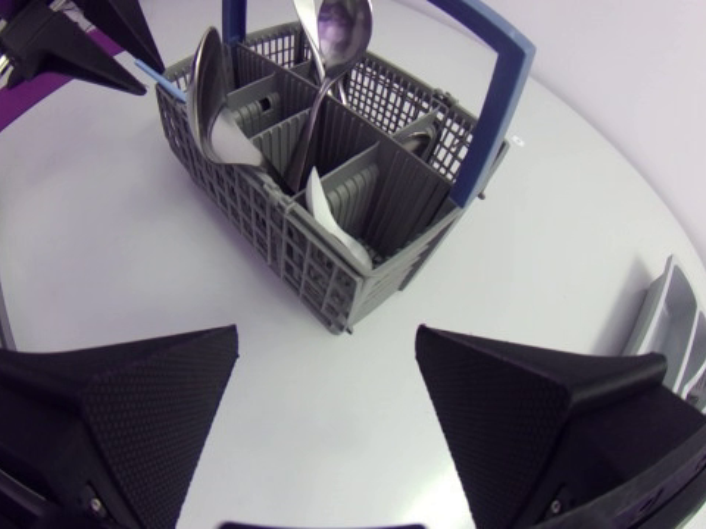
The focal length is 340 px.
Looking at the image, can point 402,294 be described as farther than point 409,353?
Yes

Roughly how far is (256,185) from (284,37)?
7.66 inches

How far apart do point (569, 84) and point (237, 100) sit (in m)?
0.635

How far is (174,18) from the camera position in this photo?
46.5cm

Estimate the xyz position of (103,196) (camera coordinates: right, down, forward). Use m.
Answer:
(-0.253, -0.067, 0.266)

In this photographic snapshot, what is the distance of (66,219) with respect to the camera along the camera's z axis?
0.812 ft

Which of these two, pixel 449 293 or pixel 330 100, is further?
pixel 449 293

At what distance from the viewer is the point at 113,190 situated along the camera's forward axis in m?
0.272

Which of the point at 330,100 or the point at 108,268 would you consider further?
the point at 108,268

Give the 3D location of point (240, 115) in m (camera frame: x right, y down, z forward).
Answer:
(-0.079, -0.106, 0.211)

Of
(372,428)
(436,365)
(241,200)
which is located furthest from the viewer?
(372,428)

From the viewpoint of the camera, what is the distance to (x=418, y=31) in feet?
1.729

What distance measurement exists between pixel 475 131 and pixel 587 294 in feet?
0.935

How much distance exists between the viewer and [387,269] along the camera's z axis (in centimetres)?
14.7

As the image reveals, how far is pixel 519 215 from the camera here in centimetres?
33.5

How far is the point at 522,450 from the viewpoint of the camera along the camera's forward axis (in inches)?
2.06

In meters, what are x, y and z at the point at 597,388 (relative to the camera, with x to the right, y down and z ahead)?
(0.040, 0.021, 0.041)

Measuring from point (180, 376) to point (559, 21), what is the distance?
0.732 meters

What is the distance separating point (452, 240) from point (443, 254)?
0.067 feet

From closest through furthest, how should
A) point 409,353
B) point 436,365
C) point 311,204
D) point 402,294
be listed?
point 436,365
point 311,204
point 409,353
point 402,294

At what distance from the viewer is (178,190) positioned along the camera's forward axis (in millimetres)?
283

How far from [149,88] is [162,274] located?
297 mm

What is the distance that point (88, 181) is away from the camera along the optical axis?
271mm
